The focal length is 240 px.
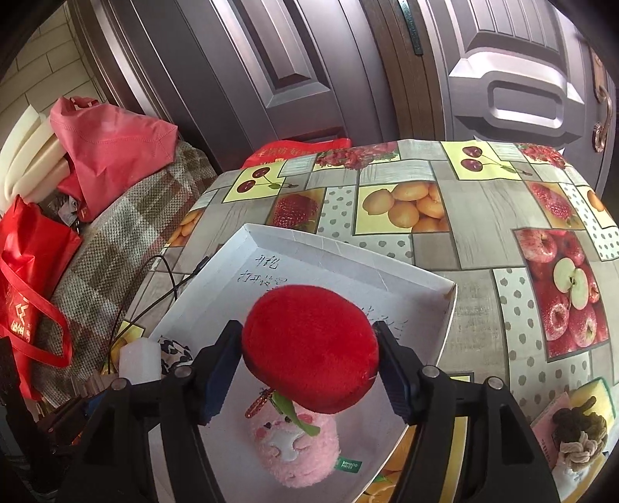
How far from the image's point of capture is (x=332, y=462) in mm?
114

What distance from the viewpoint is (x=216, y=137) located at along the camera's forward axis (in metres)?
0.611

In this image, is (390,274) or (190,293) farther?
(190,293)

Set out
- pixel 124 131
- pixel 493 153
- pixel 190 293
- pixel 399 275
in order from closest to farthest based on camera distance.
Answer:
1. pixel 399 275
2. pixel 190 293
3. pixel 493 153
4. pixel 124 131

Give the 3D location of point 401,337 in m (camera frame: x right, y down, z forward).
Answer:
(0.080, 0.064, 0.185)

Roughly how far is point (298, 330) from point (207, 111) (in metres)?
0.725

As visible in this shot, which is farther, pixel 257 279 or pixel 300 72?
pixel 300 72

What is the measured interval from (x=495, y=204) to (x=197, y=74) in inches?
31.07

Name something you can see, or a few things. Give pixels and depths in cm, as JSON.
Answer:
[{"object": "red plush", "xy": [310, 348], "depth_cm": 8.4}]

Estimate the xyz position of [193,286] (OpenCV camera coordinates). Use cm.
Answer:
(-13.3, 2.9, 25.5)

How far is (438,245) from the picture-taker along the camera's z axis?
235 millimetres

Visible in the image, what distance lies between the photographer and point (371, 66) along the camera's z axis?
42.1 cm

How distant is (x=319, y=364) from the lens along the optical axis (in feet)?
0.265

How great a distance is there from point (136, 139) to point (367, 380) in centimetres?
58.1

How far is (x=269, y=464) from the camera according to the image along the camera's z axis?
0.375 feet

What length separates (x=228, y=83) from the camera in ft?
1.857

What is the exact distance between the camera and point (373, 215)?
29.3 centimetres

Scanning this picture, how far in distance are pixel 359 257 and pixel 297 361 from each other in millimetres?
149
